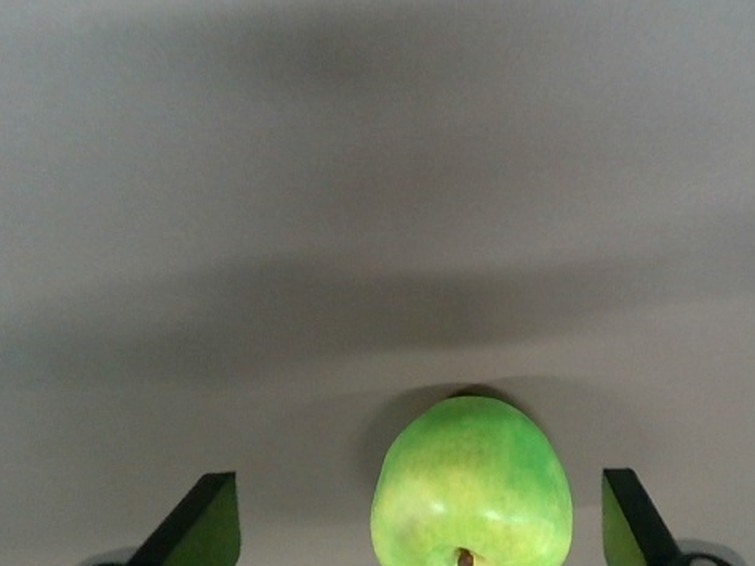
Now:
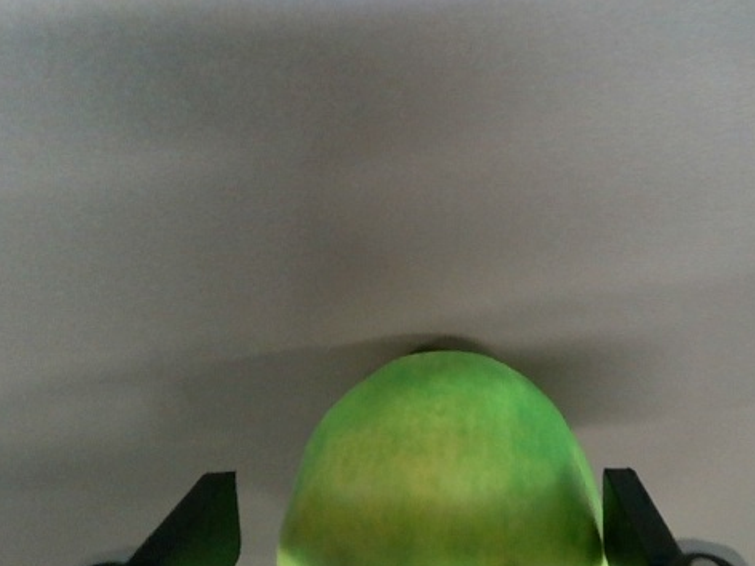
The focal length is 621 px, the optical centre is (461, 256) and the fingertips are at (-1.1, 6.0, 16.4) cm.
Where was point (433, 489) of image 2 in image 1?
[462, 484]
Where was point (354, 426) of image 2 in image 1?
[416, 446]
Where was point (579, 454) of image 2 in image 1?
[556, 465]
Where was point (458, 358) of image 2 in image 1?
[480, 403]
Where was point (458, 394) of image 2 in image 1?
[478, 428]
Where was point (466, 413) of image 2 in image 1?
[483, 440]
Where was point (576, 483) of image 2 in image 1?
[549, 482]
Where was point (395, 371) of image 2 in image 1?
[440, 411]
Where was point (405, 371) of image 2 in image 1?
[446, 412]
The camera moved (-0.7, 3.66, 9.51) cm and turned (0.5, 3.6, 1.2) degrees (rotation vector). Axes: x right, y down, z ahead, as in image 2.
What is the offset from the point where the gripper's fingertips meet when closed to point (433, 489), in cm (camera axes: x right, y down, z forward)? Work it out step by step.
Match in image 1: (462, 484)
Lens distortion: small
Without the rotation = (462, 484) rotated by (-0.5, -3.6, -1.2) degrees = (428, 491)
Parallax in x = 428 - 433 = -5 px, too small to triangulate
Depth by eye ≈ 13.1 cm
Right of the camera = (x - centre x) * depth / focal length = (433 - 461) * 13.1 / 621 = -0.6 cm
Down from the camera = (y - centre y) * depth / focal length = (489 - 256) * 13.1 / 621 = 4.9 cm
From the fingertips = (right, down, depth) - fingertips = (-0.6, 4.9, 13.1) - (-1.1, 6.0, 16.4) = (0.5, -1.1, -3.3) cm
Would closing now pinch that exact spot? maybe
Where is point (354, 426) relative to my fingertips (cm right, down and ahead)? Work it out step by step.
Match in image 1: (416, 446)
Lens distortion: small
Without the rotation = (416, 446) rotated by (-0.5, -3.6, -1.2) degrees = (380, 454)
Parallax in y = 454 - 426 = 28 px
Pixels from centre = 454 - 256 = 198 px
Depth = (focal length * move down - pixels from centre * move ahead) / parallax = (621 * 3.66 - 198 * 9.51) / 28 = (2272.86 - 1882.98) / 28 = 389.88 / 28 = 13.9 cm
Right of the camera = (x - centre x) * depth / focal length = (354 - 461) * 13.9 / 621 = -2.4 cm
Down from the camera = (y - centre y) * depth / focal length = (426 - 256) * 13.9 / 621 = 3.8 cm
From the fingertips = (right, down, depth) - fingertips = (-2.4, 3.8, 13.9) - (-1.1, 6.0, 16.4) = (-1.3, -2.2, -2.5) cm
Would closing now pinch that exact spot? no
